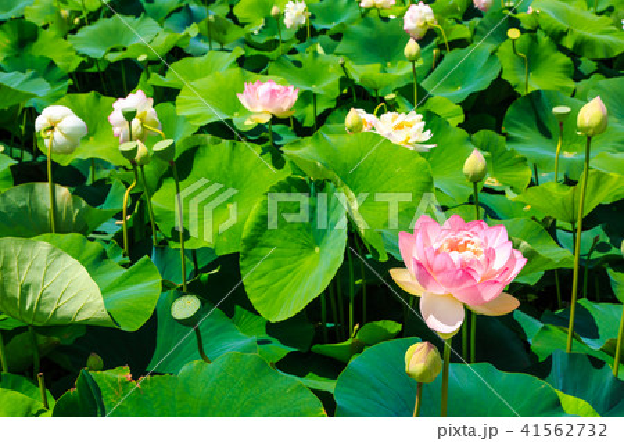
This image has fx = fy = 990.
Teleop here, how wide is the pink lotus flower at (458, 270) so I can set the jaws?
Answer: 0.20 metres
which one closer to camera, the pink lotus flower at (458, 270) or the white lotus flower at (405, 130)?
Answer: the pink lotus flower
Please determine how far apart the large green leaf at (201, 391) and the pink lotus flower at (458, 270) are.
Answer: 0.49 metres
